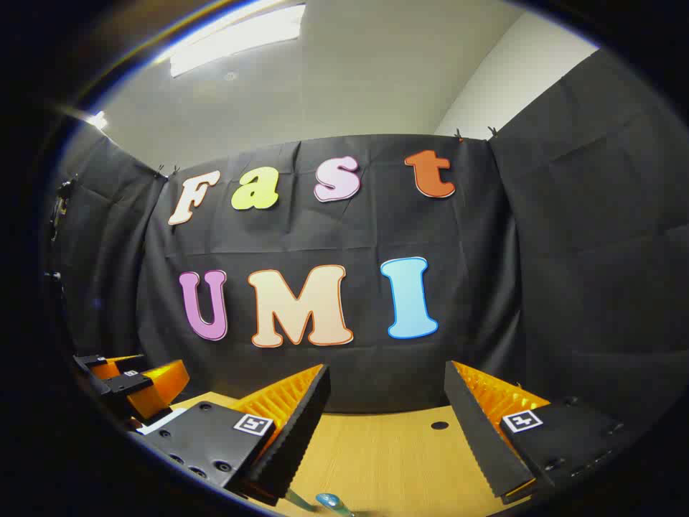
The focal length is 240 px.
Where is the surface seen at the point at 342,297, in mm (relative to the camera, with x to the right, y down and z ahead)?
(-8, 153, 795)

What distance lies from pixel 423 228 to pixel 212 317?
3.074 ft

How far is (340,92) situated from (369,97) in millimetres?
317

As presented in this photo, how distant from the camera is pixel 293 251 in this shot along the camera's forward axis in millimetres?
855

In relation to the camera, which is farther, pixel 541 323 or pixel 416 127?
pixel 416 127

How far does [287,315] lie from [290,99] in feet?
7.898

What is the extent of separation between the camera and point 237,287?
2.709 feet

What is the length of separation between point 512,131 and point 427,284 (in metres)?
0.948

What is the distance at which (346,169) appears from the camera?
966 mm

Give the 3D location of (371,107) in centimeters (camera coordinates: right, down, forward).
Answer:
(19.2, -186.1, 200.2)

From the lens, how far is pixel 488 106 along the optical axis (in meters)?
1.113

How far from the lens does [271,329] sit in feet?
2.529

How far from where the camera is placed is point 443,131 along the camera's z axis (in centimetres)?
195.8

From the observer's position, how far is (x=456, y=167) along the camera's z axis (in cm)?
91.7

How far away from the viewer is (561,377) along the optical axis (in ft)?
1.426

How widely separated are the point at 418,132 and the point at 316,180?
2180 mm

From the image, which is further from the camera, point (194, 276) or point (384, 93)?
point (384, 93)

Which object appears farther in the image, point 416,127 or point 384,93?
point 416,127

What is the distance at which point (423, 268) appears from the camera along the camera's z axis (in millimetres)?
796

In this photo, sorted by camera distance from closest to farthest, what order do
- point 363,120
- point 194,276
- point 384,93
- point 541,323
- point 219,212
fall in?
point 541,323, point 194,276, point 219,212, point 384,93, point 363,120

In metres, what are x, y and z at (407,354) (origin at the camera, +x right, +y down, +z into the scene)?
(0.205, 0.377, 0.714)

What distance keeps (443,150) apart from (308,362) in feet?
3.967

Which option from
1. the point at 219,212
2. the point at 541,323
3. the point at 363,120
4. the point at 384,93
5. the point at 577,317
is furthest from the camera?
the point at 363,120
